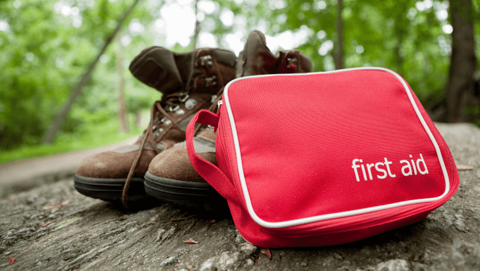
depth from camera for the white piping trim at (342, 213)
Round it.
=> approx. 23 centimetres
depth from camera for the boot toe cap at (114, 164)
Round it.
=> approx. 36 centimetres
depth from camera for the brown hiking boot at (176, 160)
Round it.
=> approx. 31 centimetres
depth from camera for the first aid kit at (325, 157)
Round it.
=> approx. 25 centimetres
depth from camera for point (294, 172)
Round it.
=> approx. 24 centimetres
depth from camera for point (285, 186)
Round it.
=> approx. 24 centimetres
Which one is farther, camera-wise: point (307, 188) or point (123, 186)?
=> point (123, 186)
